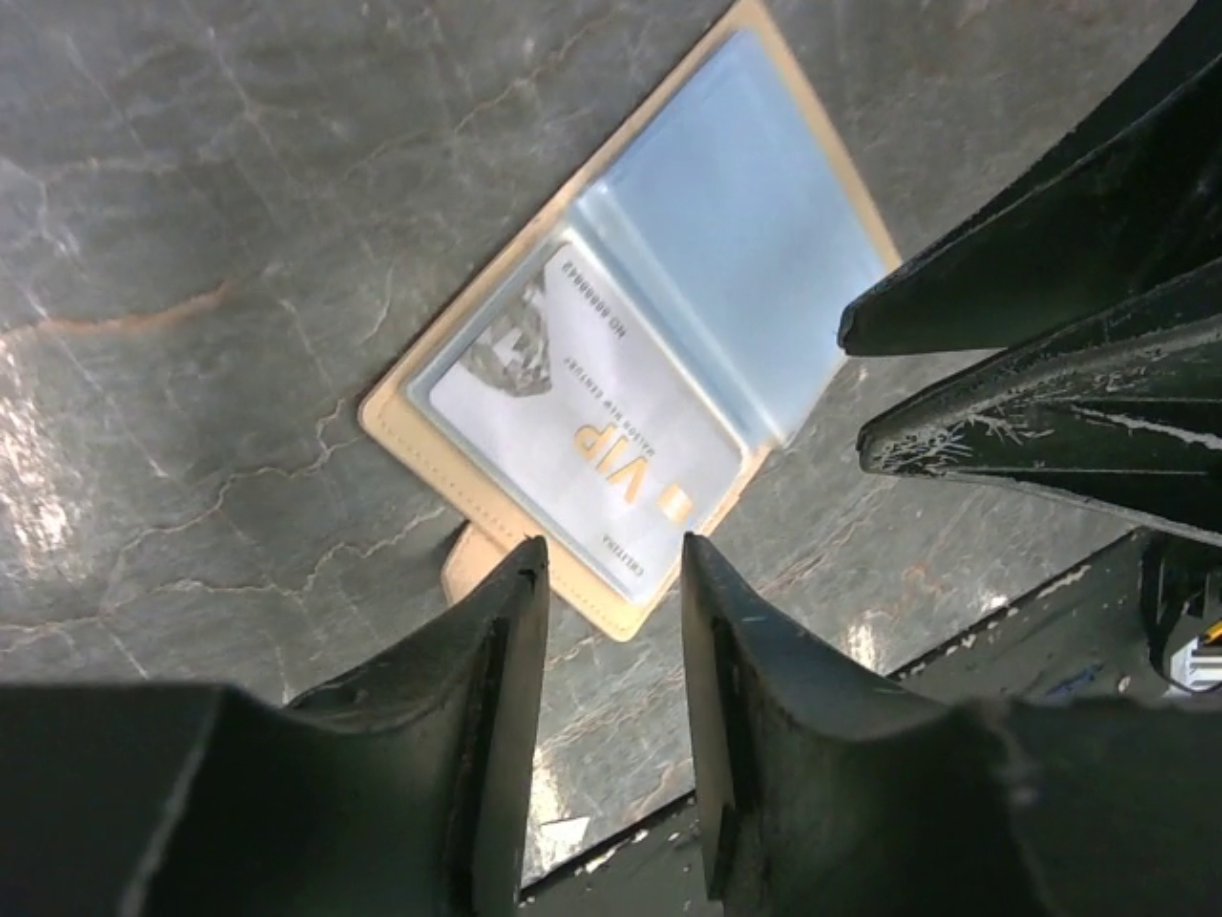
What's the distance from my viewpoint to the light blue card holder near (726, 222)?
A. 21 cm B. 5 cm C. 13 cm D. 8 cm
A. 21 cm
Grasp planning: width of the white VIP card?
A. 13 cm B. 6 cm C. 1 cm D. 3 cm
B. 6 cm
